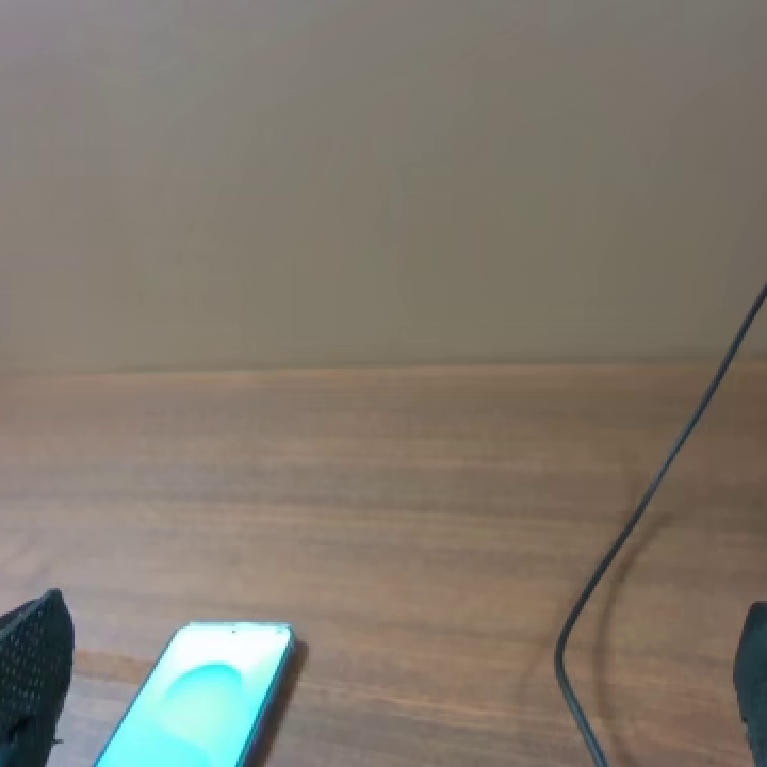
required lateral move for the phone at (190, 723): left
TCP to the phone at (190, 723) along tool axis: 5.7 inches
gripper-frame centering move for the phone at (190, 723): 3.8 inches to the left, 7.7 inches down
